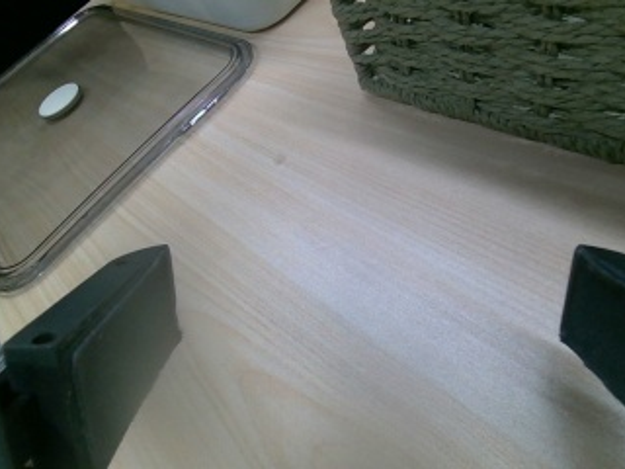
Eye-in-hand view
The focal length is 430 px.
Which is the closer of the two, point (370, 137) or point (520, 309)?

point (520, 309)

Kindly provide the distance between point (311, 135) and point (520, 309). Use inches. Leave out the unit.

4.8

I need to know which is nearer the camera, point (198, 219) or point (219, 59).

point (198, 219)

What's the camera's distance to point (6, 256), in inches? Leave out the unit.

9.7

